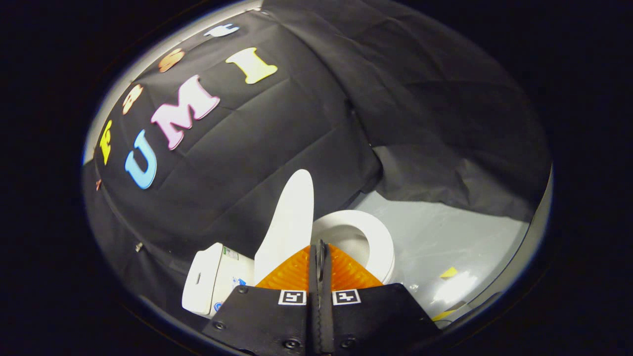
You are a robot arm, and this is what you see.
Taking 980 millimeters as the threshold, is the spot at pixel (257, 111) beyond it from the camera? No.
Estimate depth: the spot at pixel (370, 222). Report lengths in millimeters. Approximately 369 millimeters.
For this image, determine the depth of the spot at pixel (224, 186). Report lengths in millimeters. That's 641 millimeters.
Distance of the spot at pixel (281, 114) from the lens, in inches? I'd say 24.2 inches.
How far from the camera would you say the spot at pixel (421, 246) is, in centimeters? The camera is 51.5 centimeters from the spot at pixel (421, 246).
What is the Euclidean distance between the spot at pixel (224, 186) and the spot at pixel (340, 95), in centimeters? I'd say 72.5 centimeters.
